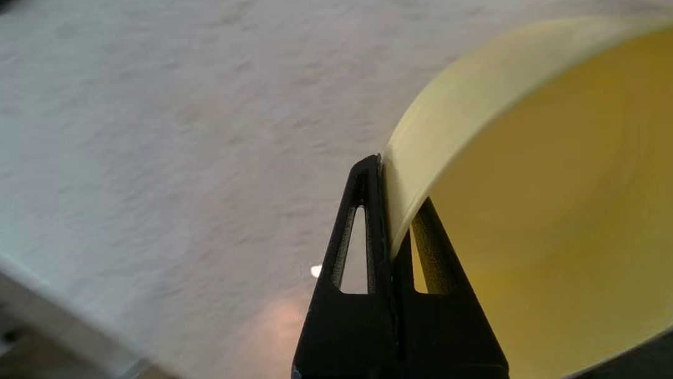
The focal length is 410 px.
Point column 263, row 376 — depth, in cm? 23 centimeters
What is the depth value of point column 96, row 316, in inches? 8 inches
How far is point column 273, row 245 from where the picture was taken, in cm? 19 centimeters
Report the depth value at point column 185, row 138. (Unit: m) 0.16 meters
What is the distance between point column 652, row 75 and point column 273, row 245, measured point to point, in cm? 15 centimeters
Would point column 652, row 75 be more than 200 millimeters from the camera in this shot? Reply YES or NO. NO
